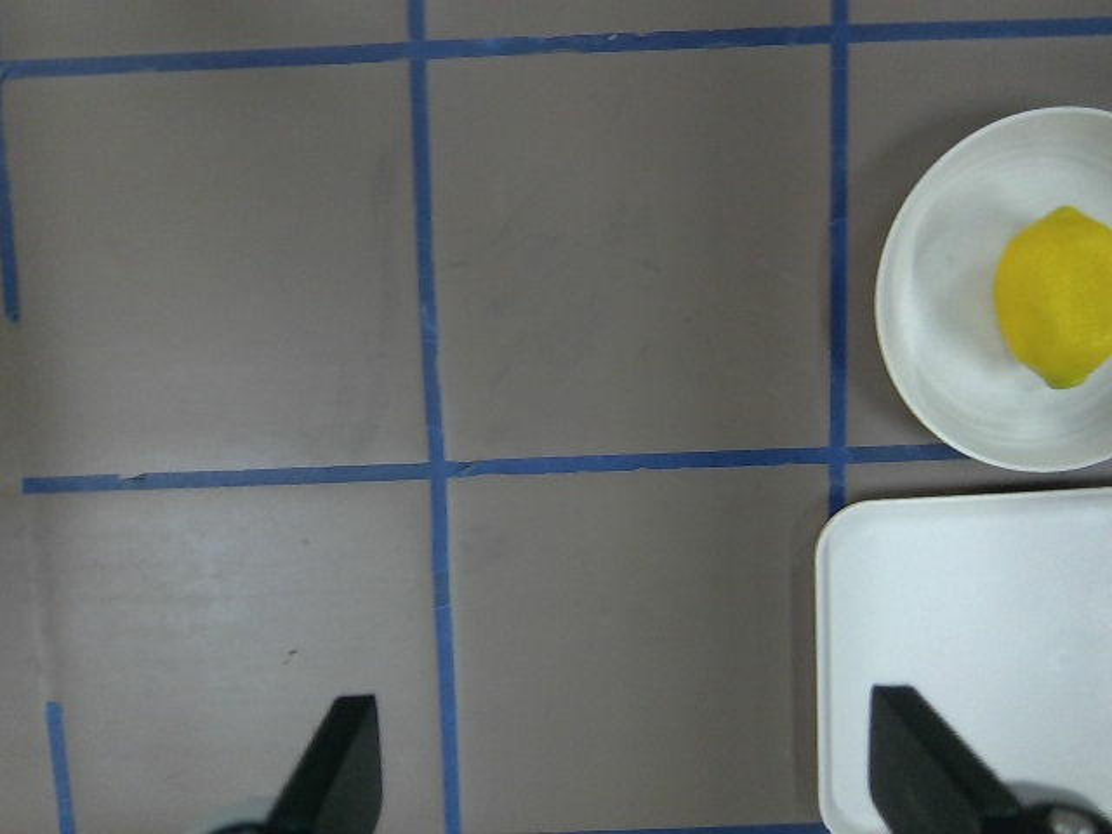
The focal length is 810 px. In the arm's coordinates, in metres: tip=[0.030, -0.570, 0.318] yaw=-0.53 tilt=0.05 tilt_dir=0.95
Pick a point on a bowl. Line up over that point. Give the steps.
Bowl: at (1032, 164)
Where the gripper would land: (582, 485)
Offset right in the picture ≈ 0.257 m
Offset up in the picture ≈ 0.179 m
Picture right, in the arm's axes = (cos(yaw), sin(yaw)) = (cos(-0.53), sin(-0.53)) = (0.863, -0.506)
Picture up, in the arm's axes = (-sin(yaw), cos(yaw)) = (0.506, 0.863)
Move = offset right · picture right + offset up · picture up = 0.257 · (0.863, -0.506) + 0.179 · (0.506, 0.863) = (0.312, 0.024) m
New position = tip + move = (0.030, -0.570) + (0.312, 0.024) = (0.342, -0.546) m
Distance to move = √(0.312² + 0.024²) = 0.313 m
Lined up before moving (within 0.02 m)? 0.313 ≥ 0.02, so no
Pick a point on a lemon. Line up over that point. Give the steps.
Lemon: at (1055, 264)
Where the gripper would land: (582, 485)
Offset right in the picture ≈ 0.243 m
Offset up in the picture ≈ 0.118 m
Picture right, in the arm's axes = (cos(yaw), sin(yaw)) = (cos(-0.53), sin(-0.53)) = (0.863, -0.506)
Picture up, in the arm's axes = (-sin(yaw), cos(yaw)) = (0.506, 0.863)
Move = offset right · picture right + offset up · picture up = 0.243 · (0.863, -0.506) + 0.118 · (0.506, 0.863) = (0.269, -0.021) m
New position = tip + move = (0.030, -0.570) + (0.269, -0.021) = (0.299, -0.591) m
Distance to move = √(0.269² + (-0.021)²) = 0.270 m
Lined up before moving (within 0.02 m)? 0.270 ≥ 0.02, so no
